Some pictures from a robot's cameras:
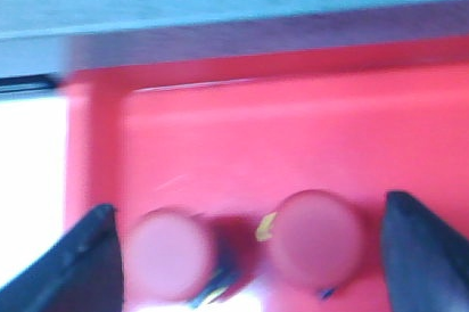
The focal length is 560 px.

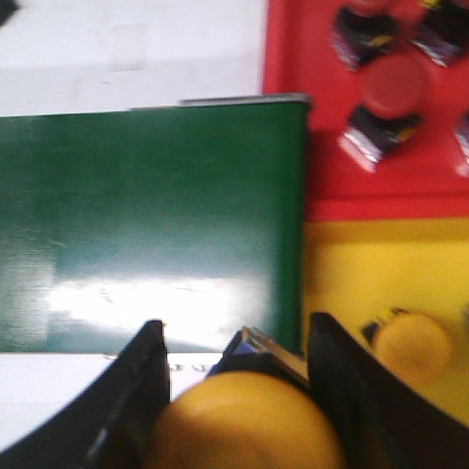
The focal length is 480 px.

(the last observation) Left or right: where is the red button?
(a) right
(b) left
a
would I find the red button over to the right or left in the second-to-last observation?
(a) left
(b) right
b
